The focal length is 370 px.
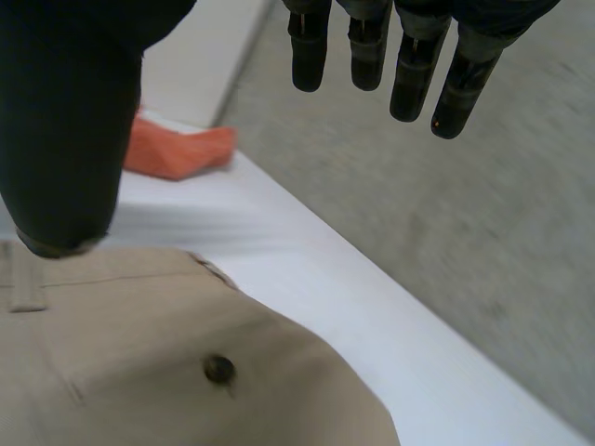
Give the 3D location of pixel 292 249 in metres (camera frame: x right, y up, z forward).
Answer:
(-0.003, -0.045, 0.565)

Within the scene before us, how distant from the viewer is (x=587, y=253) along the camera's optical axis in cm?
51.7

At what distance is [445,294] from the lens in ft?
2.077

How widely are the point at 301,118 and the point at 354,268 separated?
0.380 meters

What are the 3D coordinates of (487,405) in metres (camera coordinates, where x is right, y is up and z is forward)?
(0.244, -0.234, 0.457)

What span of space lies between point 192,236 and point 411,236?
0.405 m

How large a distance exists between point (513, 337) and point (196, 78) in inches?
32.62

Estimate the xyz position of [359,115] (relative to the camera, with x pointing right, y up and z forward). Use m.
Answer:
(0.131, 0.211, 0.738)

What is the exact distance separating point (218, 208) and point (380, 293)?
29.2 centimetres

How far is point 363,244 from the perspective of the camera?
72.8cm

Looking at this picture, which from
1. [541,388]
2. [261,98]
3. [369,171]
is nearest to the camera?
[541,388]

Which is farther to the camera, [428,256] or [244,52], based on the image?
[244,52]

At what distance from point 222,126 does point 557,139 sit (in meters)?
0.745

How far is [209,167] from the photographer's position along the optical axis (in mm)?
695

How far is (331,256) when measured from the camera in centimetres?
62.5

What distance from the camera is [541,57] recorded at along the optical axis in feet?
1.820

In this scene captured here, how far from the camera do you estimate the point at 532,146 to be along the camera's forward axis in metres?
0.560

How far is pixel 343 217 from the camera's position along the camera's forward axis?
2.483ft

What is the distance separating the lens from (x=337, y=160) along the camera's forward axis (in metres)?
0.768

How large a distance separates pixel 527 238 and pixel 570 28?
31.5 centimetres

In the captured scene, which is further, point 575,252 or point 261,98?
point 261,98

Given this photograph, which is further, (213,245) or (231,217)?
(231,217)

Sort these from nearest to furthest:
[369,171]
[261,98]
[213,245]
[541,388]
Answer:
1. [213,245]
2. [541,388]
3. [369,171]
4. [261,98]
